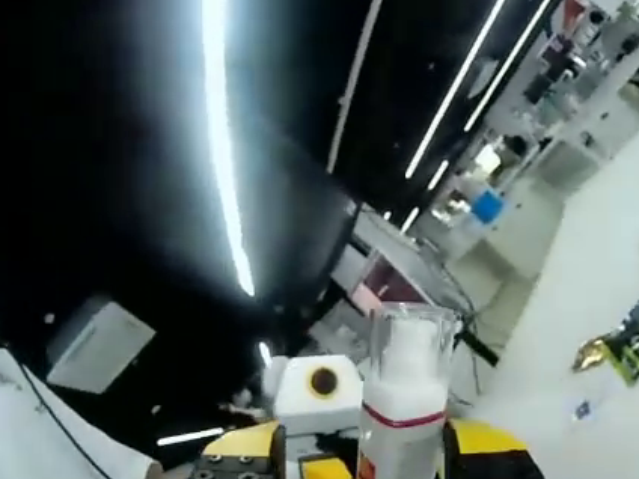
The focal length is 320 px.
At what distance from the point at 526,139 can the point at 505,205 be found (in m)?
3.22

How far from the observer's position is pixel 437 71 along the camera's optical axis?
12.932ft

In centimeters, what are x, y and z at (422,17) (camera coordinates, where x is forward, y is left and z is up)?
(293.0, -105.6, 265.7)

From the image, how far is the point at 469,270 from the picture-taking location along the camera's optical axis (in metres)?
3.46

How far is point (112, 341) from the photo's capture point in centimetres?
226.6

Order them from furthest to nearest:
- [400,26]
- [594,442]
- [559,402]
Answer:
1. [400,26]
2. [559,402]
3. [594,442]

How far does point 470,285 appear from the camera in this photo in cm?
346.7

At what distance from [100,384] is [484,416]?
332.2 cm

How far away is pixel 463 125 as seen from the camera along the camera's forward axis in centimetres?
551.4

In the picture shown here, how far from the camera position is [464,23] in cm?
337.8

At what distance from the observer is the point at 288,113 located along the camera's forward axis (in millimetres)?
2970

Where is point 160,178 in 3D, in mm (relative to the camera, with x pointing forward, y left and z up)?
(2161, 1192, 486)

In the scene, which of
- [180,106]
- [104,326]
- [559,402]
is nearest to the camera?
[559,402]

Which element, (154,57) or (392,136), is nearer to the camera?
(154,57)

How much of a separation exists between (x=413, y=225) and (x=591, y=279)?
5620 millimetres

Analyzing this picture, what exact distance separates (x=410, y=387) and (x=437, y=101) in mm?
5362

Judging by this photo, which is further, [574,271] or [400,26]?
[400,26]

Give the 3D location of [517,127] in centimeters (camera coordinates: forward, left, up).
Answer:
(476.0, -346.8, 220.1)

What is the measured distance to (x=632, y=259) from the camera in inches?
13.40

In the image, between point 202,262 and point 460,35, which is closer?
point 202,262

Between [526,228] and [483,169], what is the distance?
3.25m

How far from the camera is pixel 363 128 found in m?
4.00

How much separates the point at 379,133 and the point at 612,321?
4.35 meters
